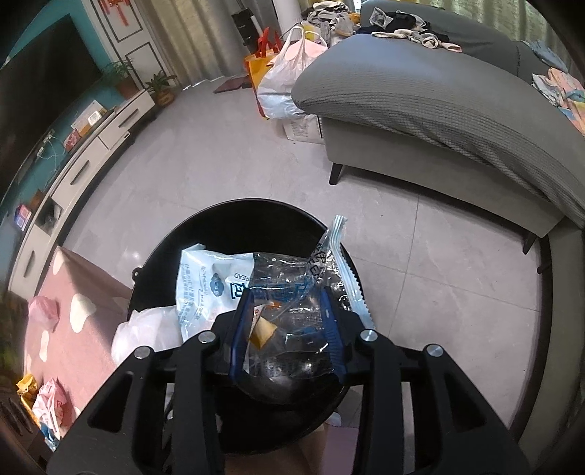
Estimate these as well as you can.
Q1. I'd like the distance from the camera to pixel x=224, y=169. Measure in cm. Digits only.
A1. 92.1

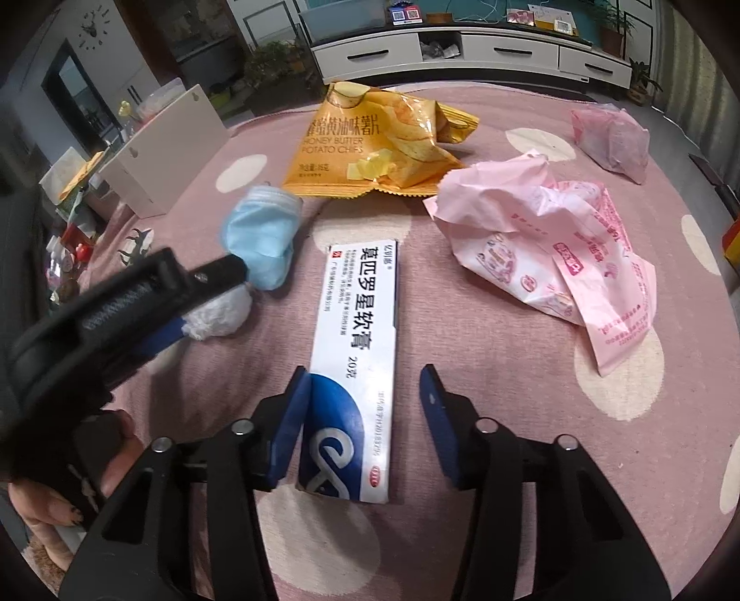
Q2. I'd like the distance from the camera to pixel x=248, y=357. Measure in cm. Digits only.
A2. 16.5

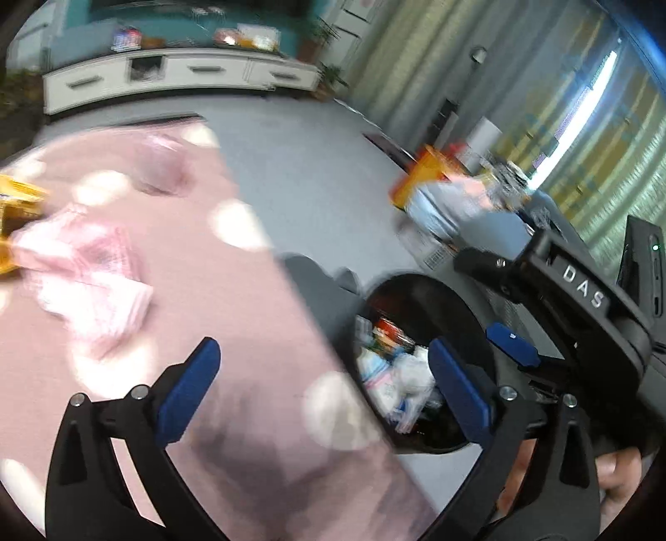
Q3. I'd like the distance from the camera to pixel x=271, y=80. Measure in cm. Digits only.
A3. 150.5

